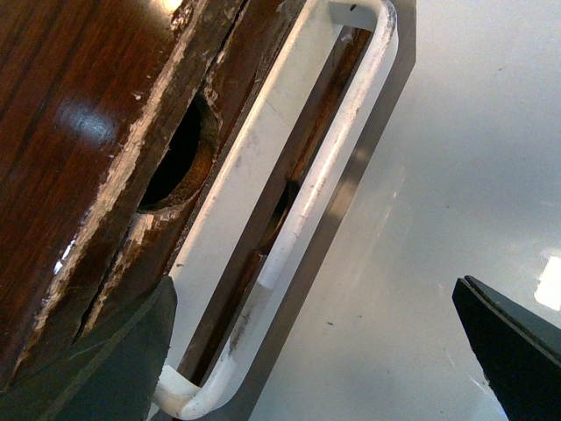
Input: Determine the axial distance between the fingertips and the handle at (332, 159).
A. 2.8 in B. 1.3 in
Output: B. 1.3 in
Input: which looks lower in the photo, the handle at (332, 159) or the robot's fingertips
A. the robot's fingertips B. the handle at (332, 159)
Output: A. the robot's fingertips
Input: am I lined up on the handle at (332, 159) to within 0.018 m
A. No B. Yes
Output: A. No
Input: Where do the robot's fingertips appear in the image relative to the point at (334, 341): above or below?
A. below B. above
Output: B. above
